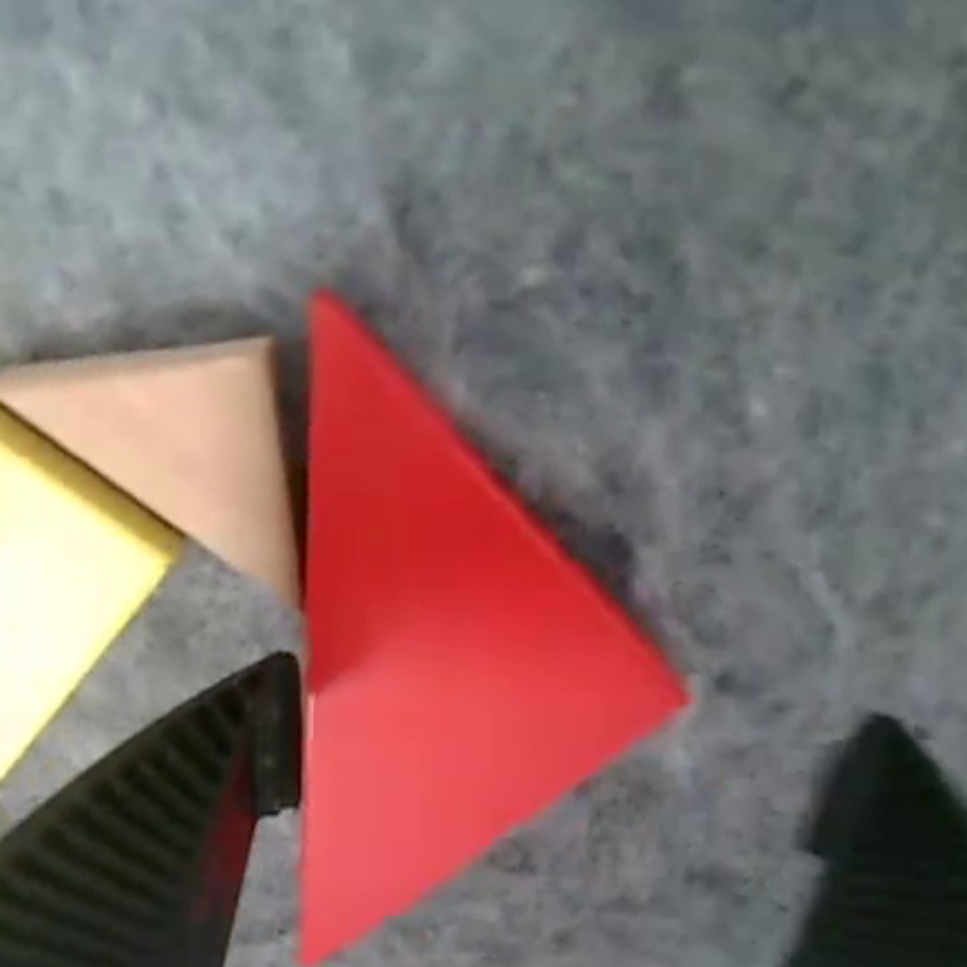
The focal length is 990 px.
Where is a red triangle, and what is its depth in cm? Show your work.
Pixel: (440, 659)
Opposite edges: (307, 629), (643, 631)
Apparent span = √((643 − 307)² + (631 − 629)²) = 336 px
Actual span ≈ 4.4 cm
Distance = focal length × actual span ÷ apparent span = 990 × 4.4 ÷ 336 = 13.0 cm
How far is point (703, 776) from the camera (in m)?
0.145
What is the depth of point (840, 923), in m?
0.085
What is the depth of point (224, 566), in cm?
13.6
